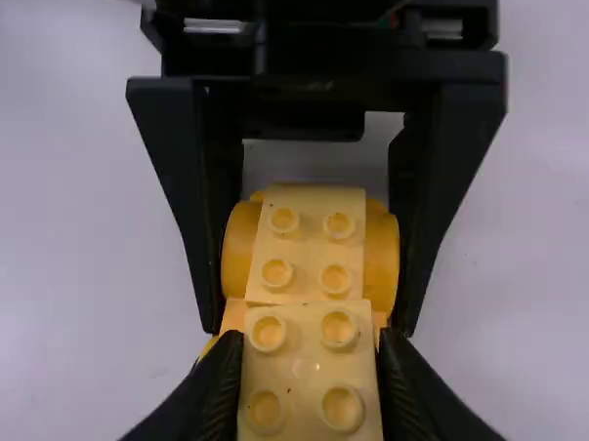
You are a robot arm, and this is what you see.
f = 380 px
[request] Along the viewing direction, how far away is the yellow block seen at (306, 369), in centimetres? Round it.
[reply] The depth is 9 centimetres.
